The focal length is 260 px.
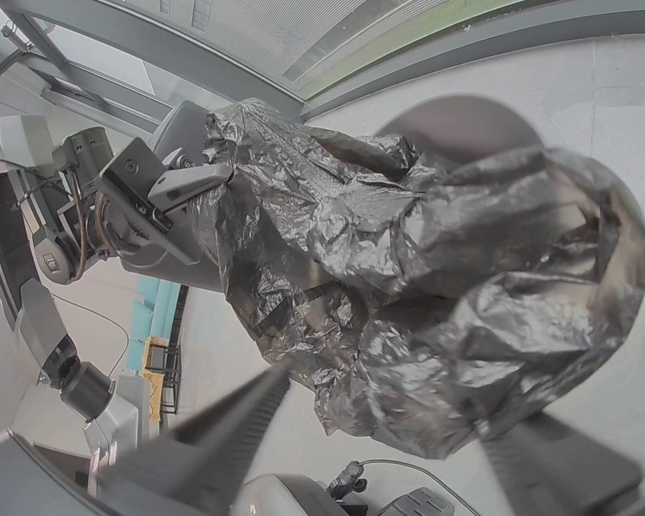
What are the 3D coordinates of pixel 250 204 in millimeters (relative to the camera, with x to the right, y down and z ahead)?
(-45, -32, 159)

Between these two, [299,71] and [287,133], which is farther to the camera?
[299,71]

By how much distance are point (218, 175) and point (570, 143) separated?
0.432 metres

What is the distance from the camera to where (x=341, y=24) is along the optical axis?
1.839ft

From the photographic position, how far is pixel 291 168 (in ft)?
0.487

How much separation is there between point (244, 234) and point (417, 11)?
0.656 metres

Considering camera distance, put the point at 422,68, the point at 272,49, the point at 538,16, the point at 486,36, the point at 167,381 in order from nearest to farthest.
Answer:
the point at 538,16
the point at 486,36
the point at 422,68
the point at 272,49
the point at 167,381

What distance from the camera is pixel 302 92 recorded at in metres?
1.056

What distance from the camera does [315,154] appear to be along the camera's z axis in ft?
0.508

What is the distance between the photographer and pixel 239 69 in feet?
3.168

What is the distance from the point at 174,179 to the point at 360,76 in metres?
0.819

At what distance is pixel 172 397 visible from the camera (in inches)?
110.80

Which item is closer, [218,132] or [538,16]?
[218,132]

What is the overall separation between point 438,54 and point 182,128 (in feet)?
1.807

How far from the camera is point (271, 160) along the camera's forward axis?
150 mm

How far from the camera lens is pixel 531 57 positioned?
293mm

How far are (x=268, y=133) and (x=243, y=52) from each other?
108.5 centimetres

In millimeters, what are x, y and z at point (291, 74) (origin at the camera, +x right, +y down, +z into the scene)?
(-153, -749, 930)

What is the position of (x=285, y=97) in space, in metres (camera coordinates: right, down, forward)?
(-0.196, -0.741, 1.097)

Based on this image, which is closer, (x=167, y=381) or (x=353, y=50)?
(x=353, y=50)

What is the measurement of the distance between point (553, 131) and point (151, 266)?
657 mm

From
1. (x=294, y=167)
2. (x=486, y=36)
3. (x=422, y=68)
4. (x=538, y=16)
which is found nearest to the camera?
(x=294, y=167)

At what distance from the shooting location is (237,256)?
16.7 cm
